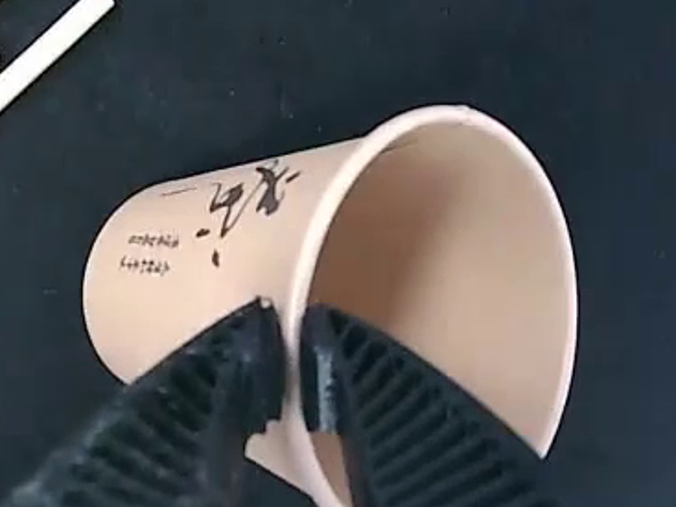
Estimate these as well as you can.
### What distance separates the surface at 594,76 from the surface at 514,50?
About 2.5 cm

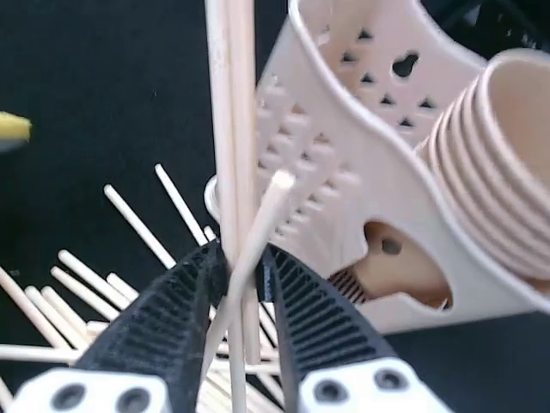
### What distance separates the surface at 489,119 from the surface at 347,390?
About 9.3 cm

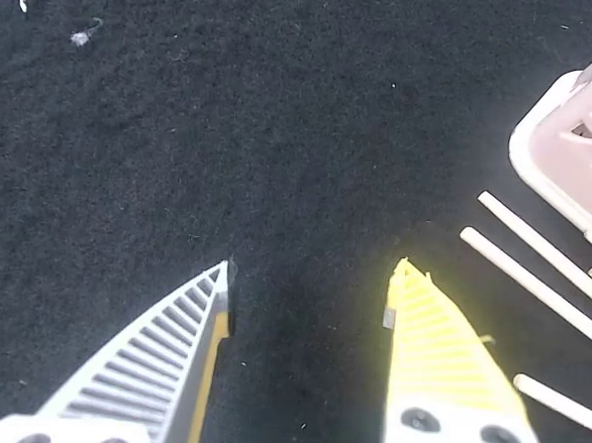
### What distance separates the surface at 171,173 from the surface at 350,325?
About 8.8 cm

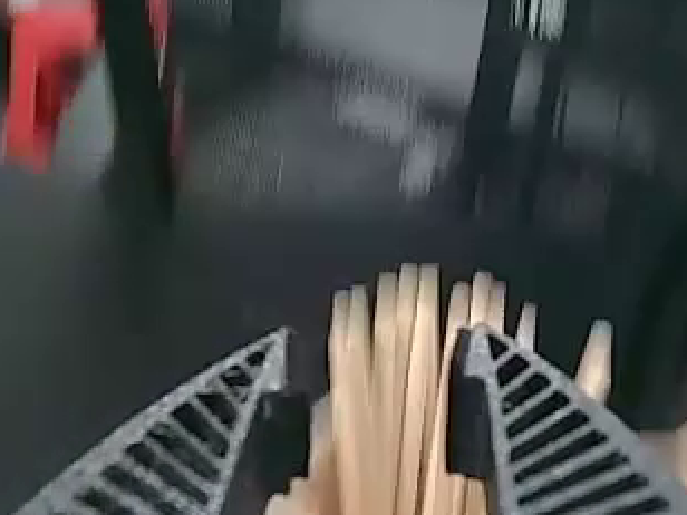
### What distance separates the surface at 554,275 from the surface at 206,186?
About 22.5 cm

